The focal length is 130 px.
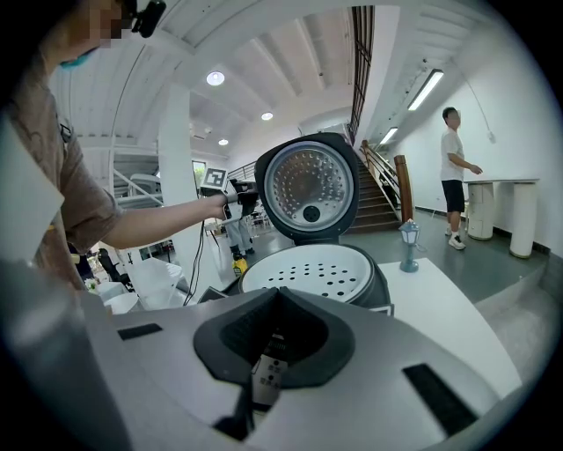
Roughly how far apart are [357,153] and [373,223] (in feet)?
12.01

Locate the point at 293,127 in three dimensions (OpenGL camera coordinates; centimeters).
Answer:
(57.7, 493.4, -592.1)

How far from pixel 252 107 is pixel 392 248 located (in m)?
7.66

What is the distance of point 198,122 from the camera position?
14.961ft

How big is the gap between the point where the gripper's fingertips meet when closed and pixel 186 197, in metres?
1.29

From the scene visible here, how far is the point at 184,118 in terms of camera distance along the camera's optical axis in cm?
94.7

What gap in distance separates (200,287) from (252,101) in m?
7.36

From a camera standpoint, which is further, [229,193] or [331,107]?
[331,107]

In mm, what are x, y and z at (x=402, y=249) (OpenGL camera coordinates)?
(1547, -333, -1350)

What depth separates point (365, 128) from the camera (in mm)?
2680

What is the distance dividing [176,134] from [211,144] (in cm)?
730.3

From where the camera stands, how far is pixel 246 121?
606.5cm

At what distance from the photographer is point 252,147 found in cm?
694.6

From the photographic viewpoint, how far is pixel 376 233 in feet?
6.83

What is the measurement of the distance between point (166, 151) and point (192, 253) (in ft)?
3.11

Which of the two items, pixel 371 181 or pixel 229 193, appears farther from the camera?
pixel 371 181

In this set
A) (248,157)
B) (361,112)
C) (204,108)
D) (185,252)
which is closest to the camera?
(185,252)

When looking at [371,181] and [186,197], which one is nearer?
[186,197]

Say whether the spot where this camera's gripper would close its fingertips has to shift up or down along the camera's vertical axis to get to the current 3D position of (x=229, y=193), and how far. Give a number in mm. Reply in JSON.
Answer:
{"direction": "up", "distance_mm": 129}

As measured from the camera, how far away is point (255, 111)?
552.6 cm

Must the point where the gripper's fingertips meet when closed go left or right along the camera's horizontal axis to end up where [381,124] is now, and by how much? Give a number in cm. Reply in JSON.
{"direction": "right", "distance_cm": 262.3}

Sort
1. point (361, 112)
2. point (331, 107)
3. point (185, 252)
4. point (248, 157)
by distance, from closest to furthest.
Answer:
point (185, 252) → point (361, 112) → point (331, 107) → point (248, 157)

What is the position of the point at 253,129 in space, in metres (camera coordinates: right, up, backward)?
(-1.598, 5.309, -6.533)

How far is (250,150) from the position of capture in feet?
23.13

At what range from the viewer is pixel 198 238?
1.10 m

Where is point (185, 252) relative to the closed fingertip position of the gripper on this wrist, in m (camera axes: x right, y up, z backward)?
(-0.845, -0.198, -0.901)

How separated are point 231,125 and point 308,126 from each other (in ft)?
13.34
